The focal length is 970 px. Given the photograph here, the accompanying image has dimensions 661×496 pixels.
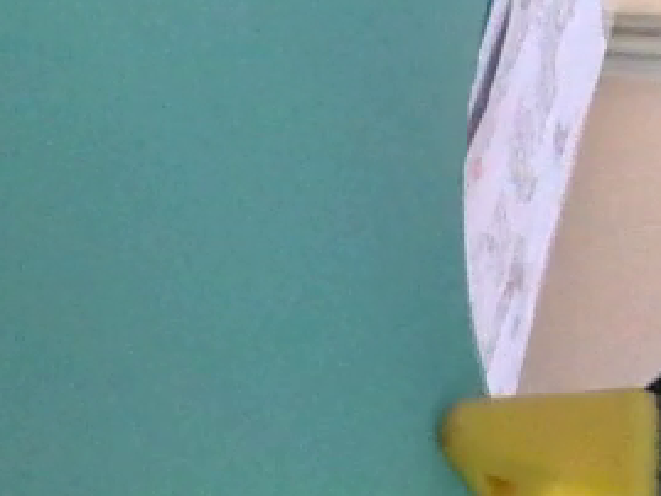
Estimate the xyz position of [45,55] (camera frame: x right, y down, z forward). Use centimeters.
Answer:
(-4.5, -3.0, 14.7)

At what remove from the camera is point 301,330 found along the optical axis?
0.18m

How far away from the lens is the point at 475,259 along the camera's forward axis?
0.49 m

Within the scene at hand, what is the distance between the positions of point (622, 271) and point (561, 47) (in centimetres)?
23.2

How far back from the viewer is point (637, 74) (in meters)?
0.86

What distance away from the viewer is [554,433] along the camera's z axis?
0.18m

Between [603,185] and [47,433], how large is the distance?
2.433 ft

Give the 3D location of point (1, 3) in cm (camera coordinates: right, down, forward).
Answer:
(-4.9, -3.7, 14.0)

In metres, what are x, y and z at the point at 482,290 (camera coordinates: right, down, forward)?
(0.077, 0.023, 0.523)

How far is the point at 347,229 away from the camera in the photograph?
203 millimetres

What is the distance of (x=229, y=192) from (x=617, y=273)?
2.137ft

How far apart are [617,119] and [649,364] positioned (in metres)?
0.22

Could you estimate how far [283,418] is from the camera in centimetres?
16.6

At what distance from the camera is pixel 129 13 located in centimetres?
16.6

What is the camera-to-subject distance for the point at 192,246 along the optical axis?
0.16m

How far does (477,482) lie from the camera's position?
0.612ft
